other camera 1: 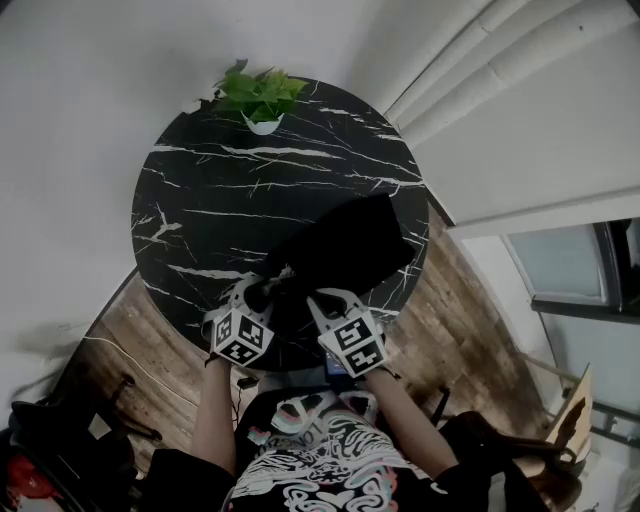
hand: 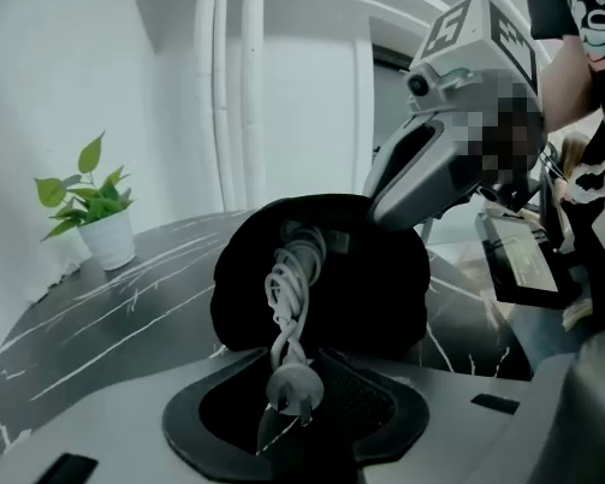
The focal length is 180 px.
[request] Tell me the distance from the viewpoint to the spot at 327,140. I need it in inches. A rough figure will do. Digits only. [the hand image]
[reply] 36
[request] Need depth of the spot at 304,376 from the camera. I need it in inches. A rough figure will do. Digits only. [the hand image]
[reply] 3
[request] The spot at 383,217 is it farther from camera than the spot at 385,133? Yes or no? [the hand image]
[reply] No.
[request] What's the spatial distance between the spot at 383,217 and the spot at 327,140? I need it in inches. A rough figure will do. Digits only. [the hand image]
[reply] 38
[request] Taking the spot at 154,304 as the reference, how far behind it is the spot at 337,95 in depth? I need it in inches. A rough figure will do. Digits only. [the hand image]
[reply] 25
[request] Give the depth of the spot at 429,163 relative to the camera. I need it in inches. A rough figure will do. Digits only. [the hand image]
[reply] 4
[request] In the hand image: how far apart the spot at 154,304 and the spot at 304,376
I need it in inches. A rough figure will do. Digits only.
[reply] 8
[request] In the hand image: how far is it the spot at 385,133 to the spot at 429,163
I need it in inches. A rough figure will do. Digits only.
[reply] 68
